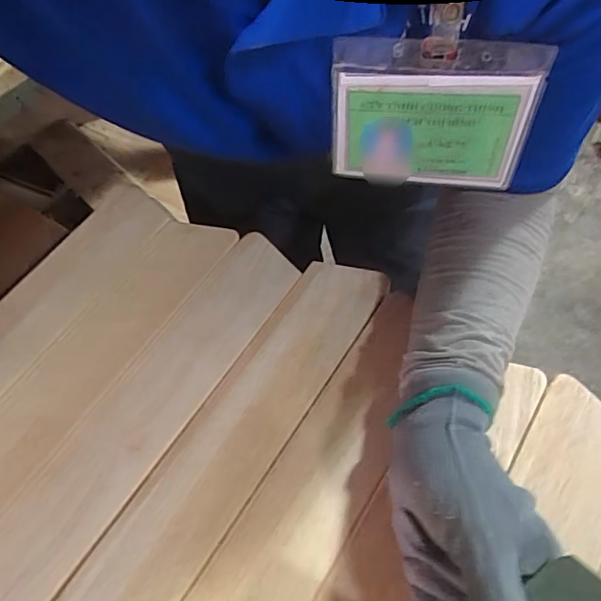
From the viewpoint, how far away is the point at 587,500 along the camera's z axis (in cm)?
30.7

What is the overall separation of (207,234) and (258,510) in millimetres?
219

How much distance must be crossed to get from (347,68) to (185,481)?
25.0cm

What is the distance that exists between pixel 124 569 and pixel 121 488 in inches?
1.77

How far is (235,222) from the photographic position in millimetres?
539

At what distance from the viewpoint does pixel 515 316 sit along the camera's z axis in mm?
320

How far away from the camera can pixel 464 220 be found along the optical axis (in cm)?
34.9

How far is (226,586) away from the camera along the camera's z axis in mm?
285

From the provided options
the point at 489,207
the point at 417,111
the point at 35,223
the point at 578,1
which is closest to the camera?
the point at 578,1

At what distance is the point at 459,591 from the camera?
244 millimetres

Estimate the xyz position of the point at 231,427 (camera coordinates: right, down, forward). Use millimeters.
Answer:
(-45, 82, 337)

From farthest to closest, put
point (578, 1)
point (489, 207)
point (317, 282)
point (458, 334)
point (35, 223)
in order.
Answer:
point (35, 223), point (317, 282), point (489, 207), point (458, 334), point (578, 1)

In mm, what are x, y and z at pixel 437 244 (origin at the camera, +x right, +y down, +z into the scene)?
(96, -39, 364)

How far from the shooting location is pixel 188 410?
34.2cm

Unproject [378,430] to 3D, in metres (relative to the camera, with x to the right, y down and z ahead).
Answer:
(0.050, 0.083, 0.332)

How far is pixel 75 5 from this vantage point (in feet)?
0.731

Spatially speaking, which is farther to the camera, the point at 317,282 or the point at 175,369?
the point at 317,282

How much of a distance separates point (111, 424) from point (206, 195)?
28.8 centimetres

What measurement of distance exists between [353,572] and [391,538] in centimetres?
2.8

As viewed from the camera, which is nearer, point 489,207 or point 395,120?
point 395,120

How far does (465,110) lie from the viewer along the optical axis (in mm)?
260

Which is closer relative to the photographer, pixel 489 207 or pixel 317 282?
pixel 489 207

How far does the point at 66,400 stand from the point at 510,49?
1.074ft
